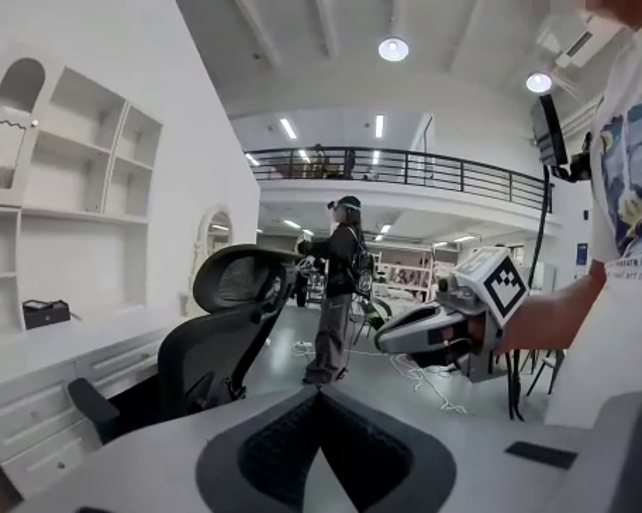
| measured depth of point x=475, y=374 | 0.222 m |
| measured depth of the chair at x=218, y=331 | 0.392 m |
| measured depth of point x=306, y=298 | 5.567 m |
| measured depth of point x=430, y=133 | 5.086 m |
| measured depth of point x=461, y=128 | 4.631 m |
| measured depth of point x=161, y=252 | 1.375 m |
